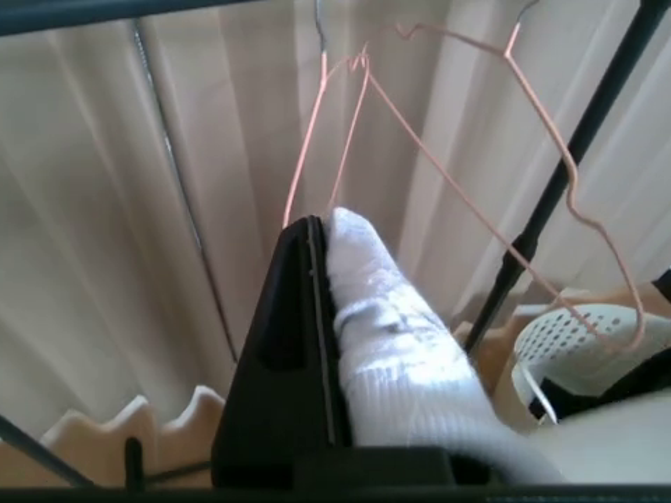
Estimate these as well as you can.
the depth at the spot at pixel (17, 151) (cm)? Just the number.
61.4

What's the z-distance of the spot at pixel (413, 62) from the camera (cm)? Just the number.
70.4

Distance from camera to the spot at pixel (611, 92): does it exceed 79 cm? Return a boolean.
False

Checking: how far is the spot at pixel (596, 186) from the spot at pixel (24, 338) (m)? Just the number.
1.298

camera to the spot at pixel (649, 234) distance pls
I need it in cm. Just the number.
133.9

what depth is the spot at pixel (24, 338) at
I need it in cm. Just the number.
92.0

